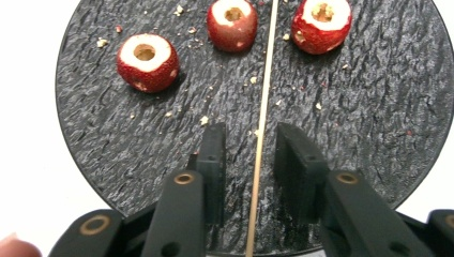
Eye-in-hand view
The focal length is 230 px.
In a horizontally flipped copy of this photo, is the thin wooden skewer located at <254, 197> to the right or left of the red fruit chunk located at <147, 57>? -> left
Which direction, left or right as seen in the image, should the red fruit chunk located at <147, 57> be nudged to get it closer to the thin wooden skewer located at <254, 197>? -> right
Would shoving the black plate located at <377, 129> leftward bring it closer to the middle of the picture? -> yes
If this photo were flipped left to right, which half would the part of the black plate located at <377, 129> appear in, right or left? -> left
